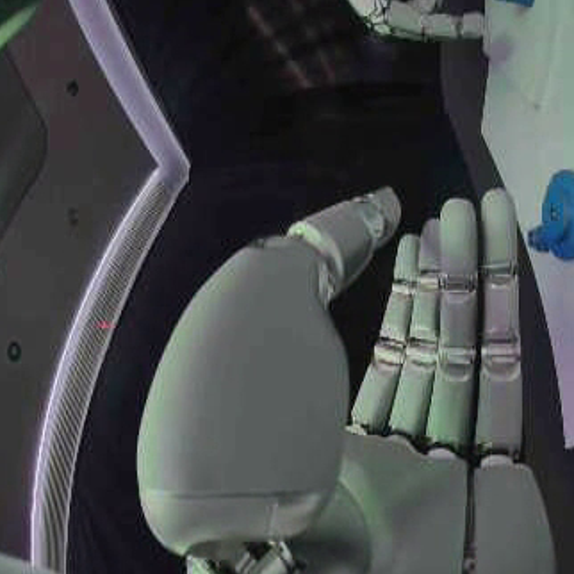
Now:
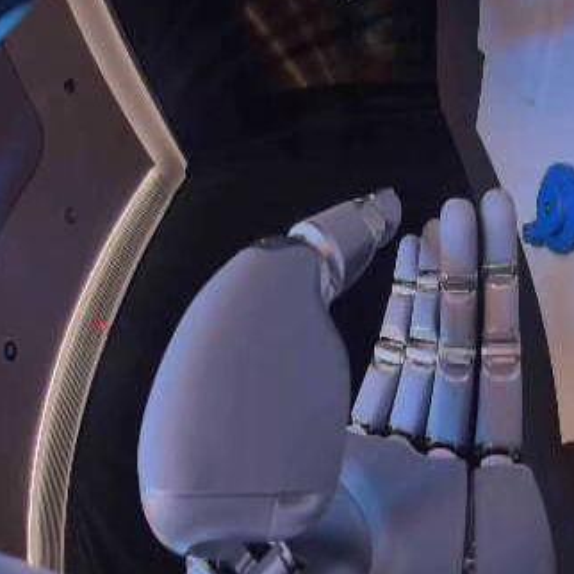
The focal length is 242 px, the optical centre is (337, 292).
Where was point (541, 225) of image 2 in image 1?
[546, 231]
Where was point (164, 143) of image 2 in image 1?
[167, 144]
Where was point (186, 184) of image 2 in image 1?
[189, 186]
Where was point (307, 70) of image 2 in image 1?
[310, 71]
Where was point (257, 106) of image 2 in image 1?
[260, 107]
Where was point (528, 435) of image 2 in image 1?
[529, 436]
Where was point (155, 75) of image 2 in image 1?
[158, 77]
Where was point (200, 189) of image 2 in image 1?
[204, 191]
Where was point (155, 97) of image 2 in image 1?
[159, 98]
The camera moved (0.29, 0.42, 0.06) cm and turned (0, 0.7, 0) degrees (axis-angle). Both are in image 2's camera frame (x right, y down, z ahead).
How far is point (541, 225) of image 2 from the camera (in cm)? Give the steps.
Match in image 1: (546, 231)
Lens distortion: too large to triangulate
Depth by eye ≈ 16.9 cm
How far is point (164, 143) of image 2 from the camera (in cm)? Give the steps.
Match in image 1: (167, 144)
Lens distortion: too large to triangulate
Depth by eye ≈ 122.2 cm
